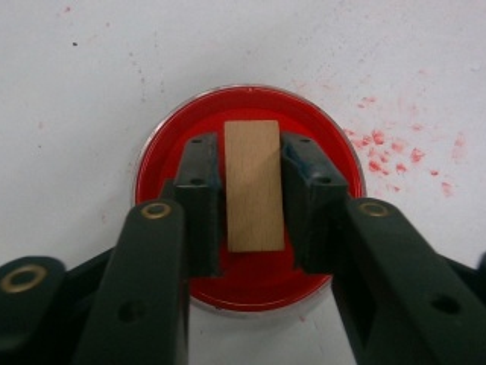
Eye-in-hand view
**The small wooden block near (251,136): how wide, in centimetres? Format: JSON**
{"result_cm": 1.6}

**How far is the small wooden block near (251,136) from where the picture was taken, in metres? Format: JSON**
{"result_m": 0.098}

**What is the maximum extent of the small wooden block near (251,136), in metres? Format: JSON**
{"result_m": 0.038}

